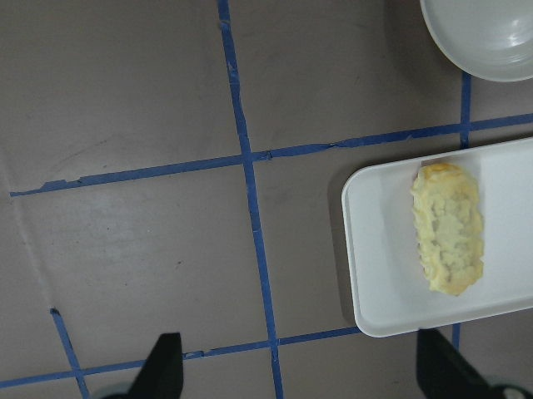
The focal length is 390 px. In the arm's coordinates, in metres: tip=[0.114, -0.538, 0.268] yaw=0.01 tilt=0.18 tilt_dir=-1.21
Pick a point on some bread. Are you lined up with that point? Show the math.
Bread: at (448, 222)
Going straight down, the gripper lands at: (264, 189)
Error right in the picture ≈ 0.191 m
Error up in the picture ≈ -0.032 m
Picture right, in the arm's axes = (cos(yaw), sin(yaw)) = (cos(0.01), sin(0.01)) = (1.000, 0.010)
Picture up, in the arm's axes = (-sin(yaw), cos(yaw)) = (-0.010, 1.000)
Move = error right × picture right + error up × picture up = 0.191 × (1.000, 0.010) + (-0.032) × (-0.010, 1.000) = (0.191, -0.030) m
Target = tip + move = (0.114, -0.538) + (0.191, -0.030) = (0.305, -0.568) m
Length of the move = √(0.191² + (-0.030)²) = 0.193 m
Lined up (within 0.02 m)? 0.193 ≥ 0.02, so no
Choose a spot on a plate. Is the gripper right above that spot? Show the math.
Plate: at (395, 302)
Going straight down, the gripper lands at: (264, 189)
Error right in the picture ≈ 0.160 m
Error up in the picture ≈ -0.153 m
Picture right, in the arm's axes = (cos(yaw), sin(yaw)) = (cos(0.01), sin(0.01)) = (1.000, 0.010)
Picture up, in the arm's axes = (-sin(yaw), cos(yaw)) = (-0.010, 1.000)
Move = error right × picture right + error up × picture up = 0.160 × (1.000, 0.010) + (-0.153) × (-0.010, 1.000) = (0.162, -0.151) m
Target = tip + move = (0.114, -0.538) + (0.162, -0.151) = (0.276, -0.689) m
Length of the move = √(0.162² + (-0.151)²) = 0.221 m
Lined up (within 0.02 m)? 0.221 ≥ 0.02, so no
